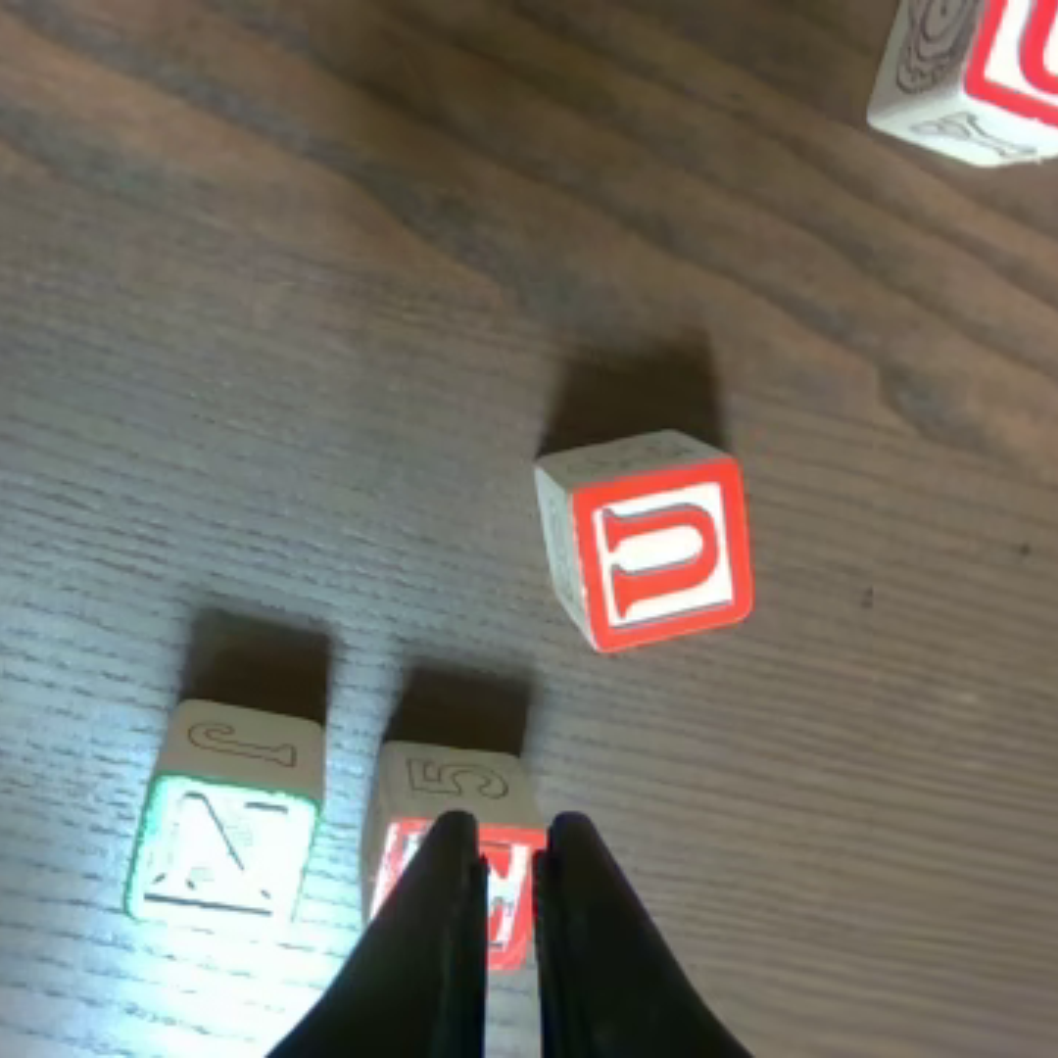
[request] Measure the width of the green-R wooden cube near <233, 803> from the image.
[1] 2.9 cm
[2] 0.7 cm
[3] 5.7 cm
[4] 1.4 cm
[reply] 1
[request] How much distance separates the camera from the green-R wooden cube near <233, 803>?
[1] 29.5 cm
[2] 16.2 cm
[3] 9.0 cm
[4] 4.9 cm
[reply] 2
